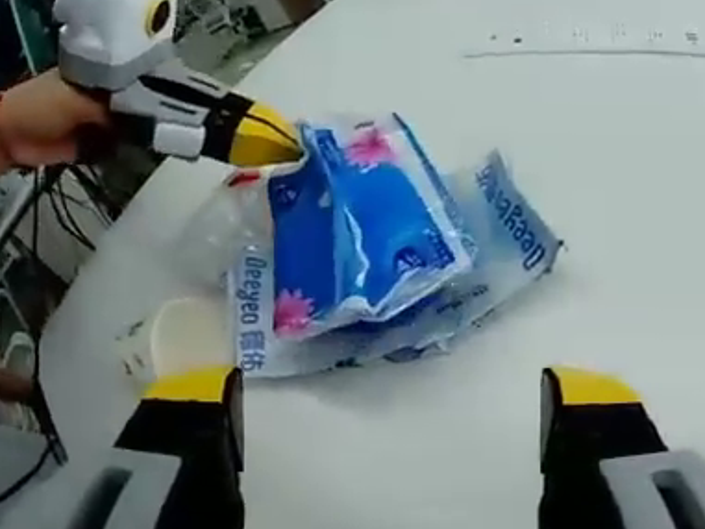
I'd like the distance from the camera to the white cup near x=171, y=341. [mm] 225 millimetres.
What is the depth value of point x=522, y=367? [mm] 179 millimetres.
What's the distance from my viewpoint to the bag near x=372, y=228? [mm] 193 millimetres.
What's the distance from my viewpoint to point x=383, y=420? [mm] 197 millimetres.
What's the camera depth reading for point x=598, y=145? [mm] 225 millimetres.
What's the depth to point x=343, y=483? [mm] 185 millimetres.
